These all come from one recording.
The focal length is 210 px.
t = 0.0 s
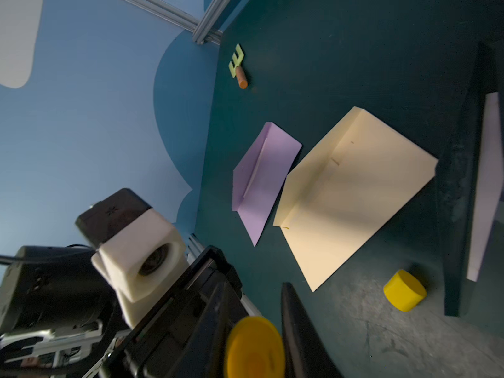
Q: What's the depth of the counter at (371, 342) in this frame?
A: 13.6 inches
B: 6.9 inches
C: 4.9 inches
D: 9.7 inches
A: D
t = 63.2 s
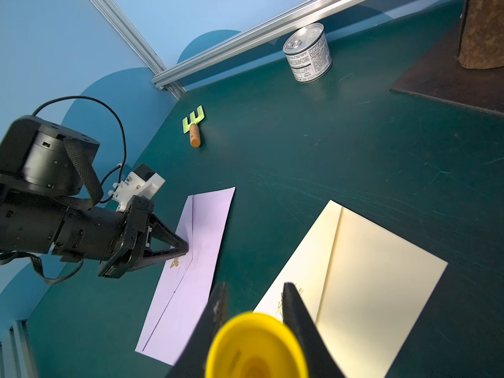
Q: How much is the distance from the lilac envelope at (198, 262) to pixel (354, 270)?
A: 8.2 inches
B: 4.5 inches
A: A
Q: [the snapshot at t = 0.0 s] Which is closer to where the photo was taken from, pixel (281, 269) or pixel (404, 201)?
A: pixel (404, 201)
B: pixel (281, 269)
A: A
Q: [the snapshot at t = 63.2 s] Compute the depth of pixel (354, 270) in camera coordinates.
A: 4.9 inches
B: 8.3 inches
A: B
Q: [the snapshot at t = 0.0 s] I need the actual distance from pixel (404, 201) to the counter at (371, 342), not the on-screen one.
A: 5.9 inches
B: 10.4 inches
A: A
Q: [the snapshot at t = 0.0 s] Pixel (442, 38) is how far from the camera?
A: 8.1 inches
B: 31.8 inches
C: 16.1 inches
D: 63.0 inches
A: A
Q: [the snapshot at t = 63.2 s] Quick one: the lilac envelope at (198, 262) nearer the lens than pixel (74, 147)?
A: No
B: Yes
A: A
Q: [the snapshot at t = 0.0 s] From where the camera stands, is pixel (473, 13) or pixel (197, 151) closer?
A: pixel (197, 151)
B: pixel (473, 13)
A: B
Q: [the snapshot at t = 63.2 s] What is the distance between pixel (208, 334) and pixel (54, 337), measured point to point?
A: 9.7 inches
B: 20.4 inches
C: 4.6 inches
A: B
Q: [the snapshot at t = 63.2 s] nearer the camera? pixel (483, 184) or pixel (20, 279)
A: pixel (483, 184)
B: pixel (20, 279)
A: A
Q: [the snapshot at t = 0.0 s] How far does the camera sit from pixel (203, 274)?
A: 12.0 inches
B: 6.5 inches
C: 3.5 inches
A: B
